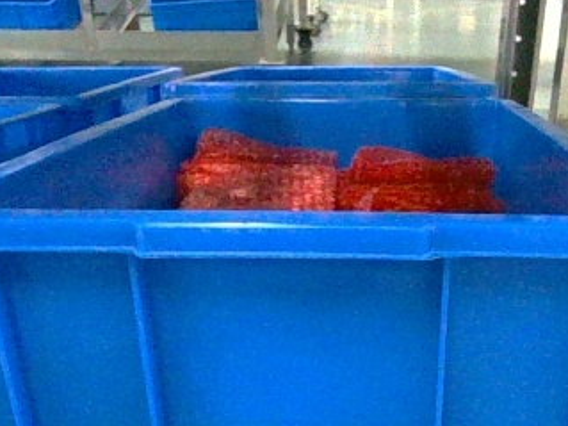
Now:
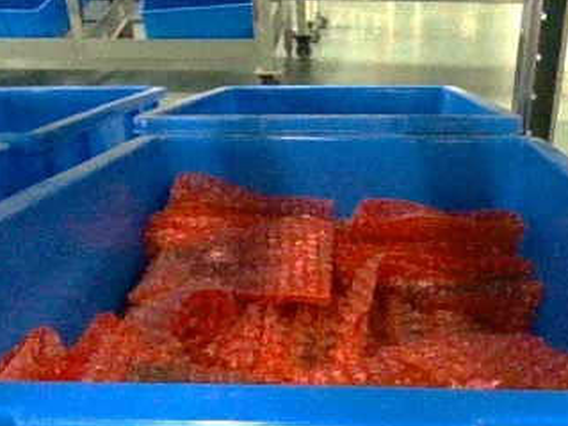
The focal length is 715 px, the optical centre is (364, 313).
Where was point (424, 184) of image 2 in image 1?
[413, 140]
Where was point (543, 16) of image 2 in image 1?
[522, 2]
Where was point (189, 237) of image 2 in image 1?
[215, 180]
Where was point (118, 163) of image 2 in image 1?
[156, 116]
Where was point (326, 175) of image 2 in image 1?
[329, 132]
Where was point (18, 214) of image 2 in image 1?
[89, 141]
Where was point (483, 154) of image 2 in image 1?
[463, 114]
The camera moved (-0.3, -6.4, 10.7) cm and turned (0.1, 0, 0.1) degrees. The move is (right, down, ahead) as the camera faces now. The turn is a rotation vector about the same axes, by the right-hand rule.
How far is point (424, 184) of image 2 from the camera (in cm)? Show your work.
Match in image 1: (413, 140)
Lens distortion: small
Corrected for the turn = (413, 140) rotated by (-0.1, 0, -0.1) degrees = (413, 141)
Disparity in y = 141 − 184 = -43 px
Pixels from centre = 141 − 313 = -172 px
Depth = (focal length × move down − pixels from centre × move ahead) ÷ disparity = (715 × (-6.4) − (-172) × 10.7) ÷ (-43) = (-4576 − (-1840.4)) ÷ (-43) = -2735.6 ÷ (-43) = 63.6 cm
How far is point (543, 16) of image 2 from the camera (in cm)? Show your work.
Match in image 1: (522, 2)
Lens distortion: small
Corrected for the turn = (522, 2) rotated by (-0.1, 0, -0.1) degrees = (521, 3)
Disparity in x = 521 − 543 = -22 px
Pixels from centre = 521 − 364 = 157 px
Depth = (focal length × move right − pixels from centre × move ahead) ÷ disparity = (715 × (-0.3) − 157 × 10.7) ÷ (-22) = (-214.5 − 1679.9) ÷ (-22) = -1894.4 ÷ (-22) = 86.1 cm
